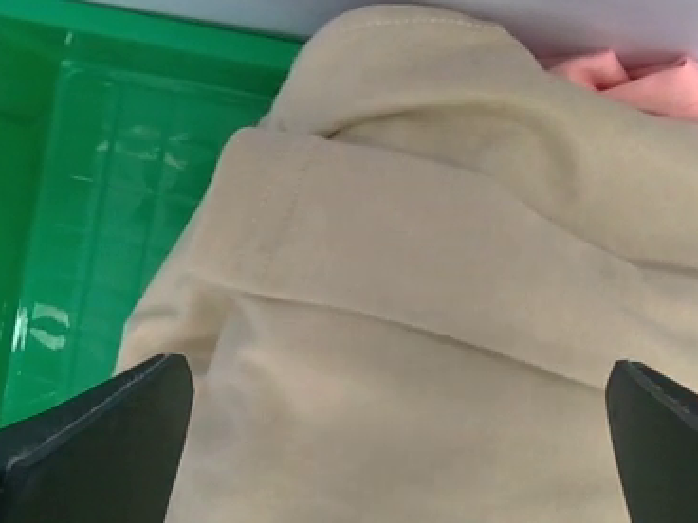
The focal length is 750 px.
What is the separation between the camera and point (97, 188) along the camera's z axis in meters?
0.377

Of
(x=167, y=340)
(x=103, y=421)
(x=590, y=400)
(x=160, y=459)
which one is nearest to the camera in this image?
(x=103, y=421)

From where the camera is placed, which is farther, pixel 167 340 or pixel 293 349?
pixel 167 340

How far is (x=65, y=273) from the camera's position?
0.380 meters

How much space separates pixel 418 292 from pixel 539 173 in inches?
2.00

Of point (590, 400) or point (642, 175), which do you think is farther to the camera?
point (642, 175)

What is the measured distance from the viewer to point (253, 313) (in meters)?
0.205

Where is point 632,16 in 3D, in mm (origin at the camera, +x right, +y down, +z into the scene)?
(81, -70, 209)

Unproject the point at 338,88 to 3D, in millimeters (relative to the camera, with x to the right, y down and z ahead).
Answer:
(-3, -52, 227)

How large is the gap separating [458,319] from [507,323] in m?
0.013

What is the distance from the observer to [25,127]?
36.2 cm

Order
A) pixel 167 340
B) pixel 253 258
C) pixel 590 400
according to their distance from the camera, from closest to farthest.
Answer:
pixel 590 400, pixel 253 258, pixel 167 340

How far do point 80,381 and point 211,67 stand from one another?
17.1cm

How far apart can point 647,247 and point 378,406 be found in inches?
3.52

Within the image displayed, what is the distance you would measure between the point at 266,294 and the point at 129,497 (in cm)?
8.8

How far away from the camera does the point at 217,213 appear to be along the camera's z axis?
8.56 inches

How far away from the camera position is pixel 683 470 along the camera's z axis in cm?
10.5

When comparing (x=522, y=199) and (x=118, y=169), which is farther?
(x=118, y=169)

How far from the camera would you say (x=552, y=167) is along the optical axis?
209mm

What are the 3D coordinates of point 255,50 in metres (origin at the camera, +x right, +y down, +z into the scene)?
(-0.037, -0.084, 0.303)

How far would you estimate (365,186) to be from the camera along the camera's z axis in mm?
203

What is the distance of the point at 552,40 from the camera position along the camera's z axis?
0.243m

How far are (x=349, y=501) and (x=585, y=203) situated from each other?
10.5 centimetres
